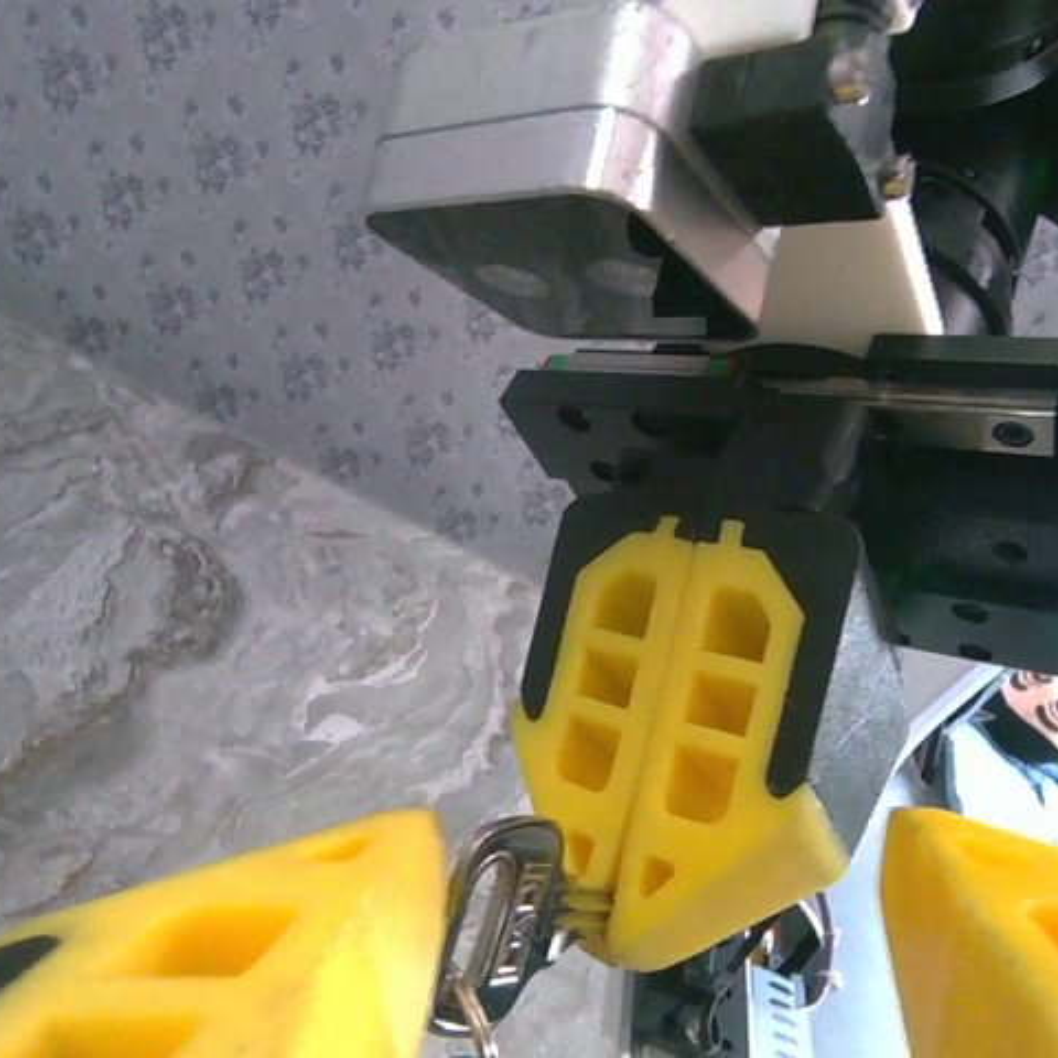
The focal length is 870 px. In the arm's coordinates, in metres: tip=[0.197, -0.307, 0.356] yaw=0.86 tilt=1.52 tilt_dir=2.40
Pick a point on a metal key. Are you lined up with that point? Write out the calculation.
Metal key: pixel (534, 915)
Where the gripper would land if it went straight down: (550, 997)
Error right in the picture: about -0.005 m
Error up in the picture: about 0.006 m
Picture right, in the arm's axes = (cos(yaw), sin(yaw)) = (cos(0.86), sin(0.86)) = (0.652, 0.758)
Picture up, in the arm's axes = (-sin(yaw), cos(yaw)) = (-0.758, 0.652)
Move = error right * picture right + error up * picture up = -0.005 * (0.652, 0.758) + 0.006 * (-0.758, 0.652) = (-0.008, 0.000) m
Goal = tip + move = (0.197, -0.307) + (-0.008, 0.000) = (0.189, -0.307) m
Length of the move = sqrt((-0.008)^2 + 0.000^2) = 0.008 m
Lined up (within 0.02 m)? 0.008 < 0.02, so yes
